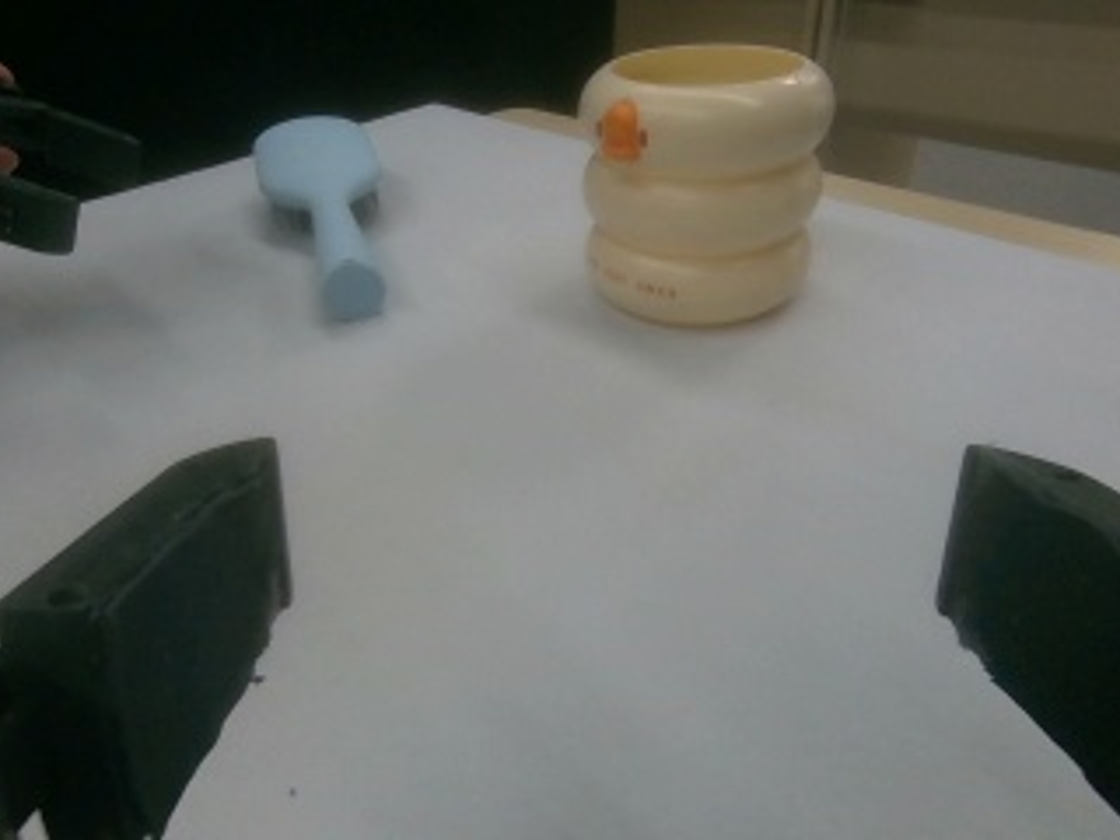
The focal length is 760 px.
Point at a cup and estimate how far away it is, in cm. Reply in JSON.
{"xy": [705, 180], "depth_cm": 29.6}
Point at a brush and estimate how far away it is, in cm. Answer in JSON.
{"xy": [323, 201], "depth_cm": 40.6}
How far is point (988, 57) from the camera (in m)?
1.427
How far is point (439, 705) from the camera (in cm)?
19.5
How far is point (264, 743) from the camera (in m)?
0.188
